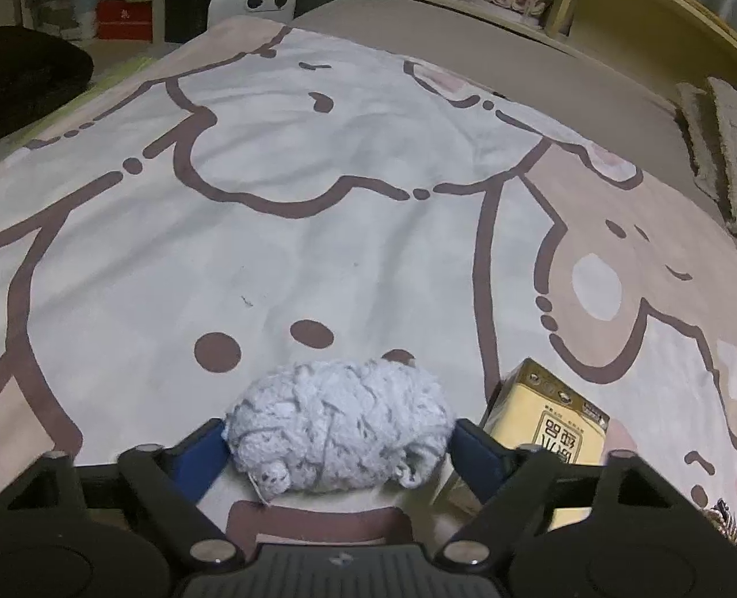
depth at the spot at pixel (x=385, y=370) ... 0.146 meters
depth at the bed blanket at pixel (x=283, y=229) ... 0.230 meters
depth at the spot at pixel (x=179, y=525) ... 0.063 meters
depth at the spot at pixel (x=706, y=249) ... 0.364 meters
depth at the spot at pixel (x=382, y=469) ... 0.136 meters
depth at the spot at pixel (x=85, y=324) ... 0.157 meters
